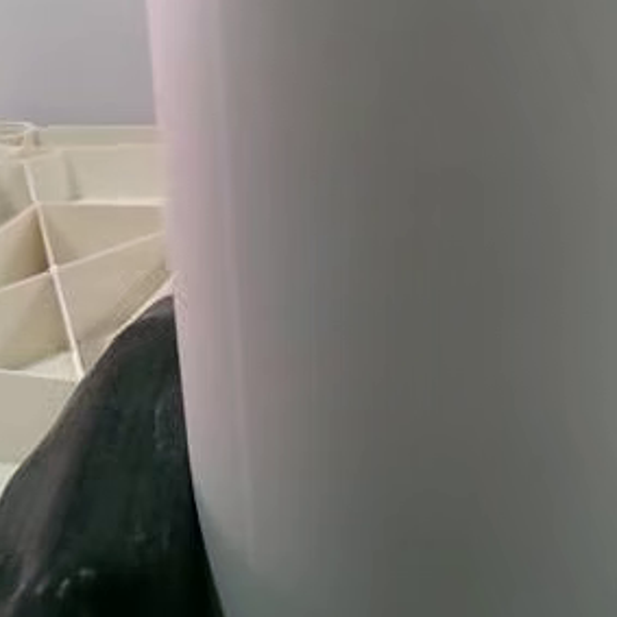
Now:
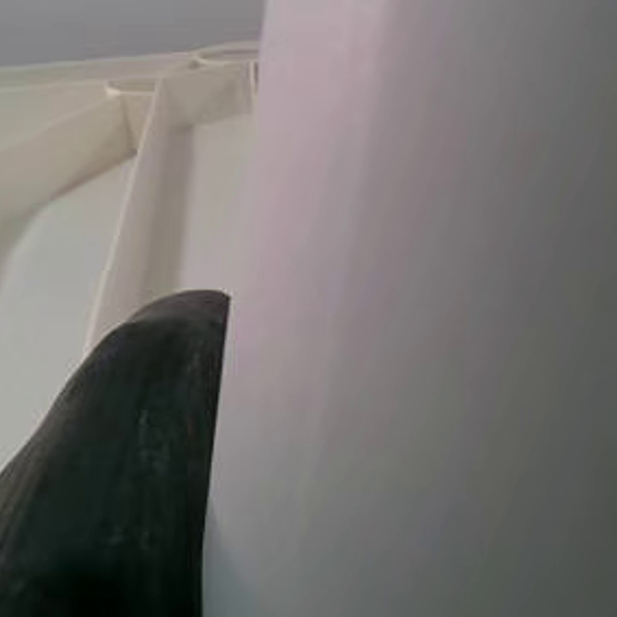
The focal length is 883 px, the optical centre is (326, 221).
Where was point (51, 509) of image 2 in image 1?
on the gripper
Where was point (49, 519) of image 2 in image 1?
on the gripper
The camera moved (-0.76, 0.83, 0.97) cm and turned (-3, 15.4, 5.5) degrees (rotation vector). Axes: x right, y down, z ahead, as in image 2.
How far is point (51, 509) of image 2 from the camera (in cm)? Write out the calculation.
Match in image 1: it moves with the camera, so can't triangulate
Depth ≈ 5.6 cm
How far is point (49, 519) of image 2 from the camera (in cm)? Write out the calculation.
Match in image 1: it moves with the camera, so can't triangulate
Depth ≈ 5.5 cm
